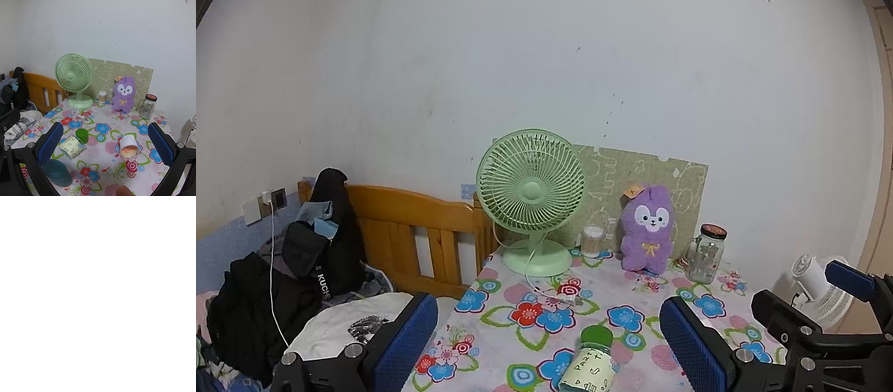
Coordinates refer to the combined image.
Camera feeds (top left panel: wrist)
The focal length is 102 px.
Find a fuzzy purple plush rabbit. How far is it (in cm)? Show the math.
Pixel: (123, 95)
Edge pixels: (121, 111), (125, 76)
Size in pixels = √((125 - 121)² + (111 - 76)²) = 35 px
Real size ≈ 22.1 cm
Distance = focal length · real size / size in pixels = 102 · 22.1 / 35 = 64.4 cm
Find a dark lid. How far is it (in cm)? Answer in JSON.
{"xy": [151, 97], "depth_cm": 52.7}
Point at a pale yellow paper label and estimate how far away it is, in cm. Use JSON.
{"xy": [71, 147], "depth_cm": 28.5}
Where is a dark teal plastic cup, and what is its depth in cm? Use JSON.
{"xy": [58, 173], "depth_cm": 15.8}
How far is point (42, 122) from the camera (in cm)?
43.5
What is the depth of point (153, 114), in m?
0.629
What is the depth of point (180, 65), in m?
0.533
